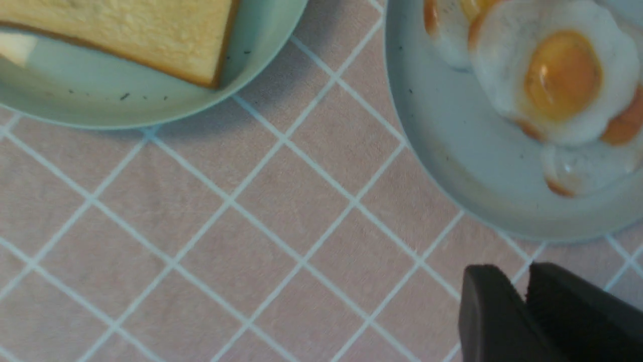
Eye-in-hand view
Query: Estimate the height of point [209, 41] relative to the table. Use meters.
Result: around 0.024 m
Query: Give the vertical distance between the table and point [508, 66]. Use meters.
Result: around 0.018 m
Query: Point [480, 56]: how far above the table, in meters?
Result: around 0.016 m
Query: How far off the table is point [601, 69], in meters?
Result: around 0.015 m
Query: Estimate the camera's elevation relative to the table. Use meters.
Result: around 0.231 m
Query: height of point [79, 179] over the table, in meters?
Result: around 0.000 m
